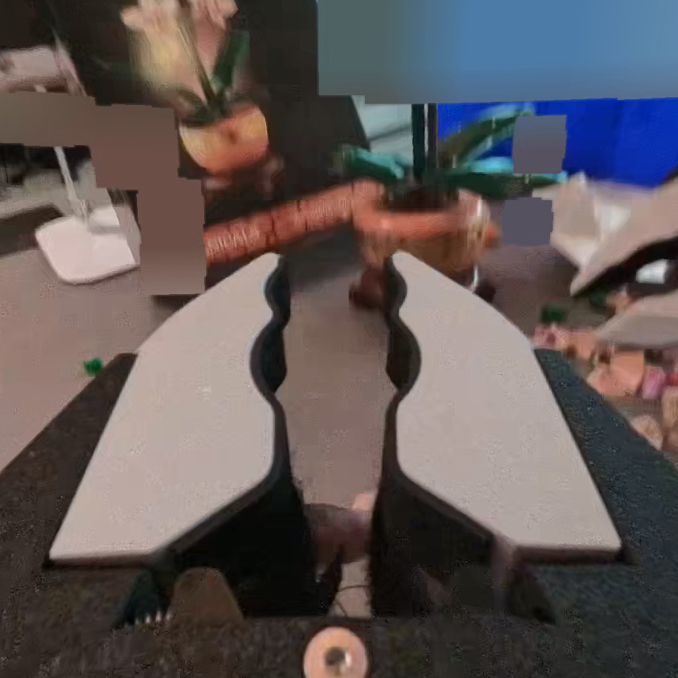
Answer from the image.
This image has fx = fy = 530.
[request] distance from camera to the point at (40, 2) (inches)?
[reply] 12.6 inches
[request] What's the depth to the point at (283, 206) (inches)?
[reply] 14.8 inches
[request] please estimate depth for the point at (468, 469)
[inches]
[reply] 2.9 inches
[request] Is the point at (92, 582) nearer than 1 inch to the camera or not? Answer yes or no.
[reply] No
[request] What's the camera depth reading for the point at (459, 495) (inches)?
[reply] 2.8 inches
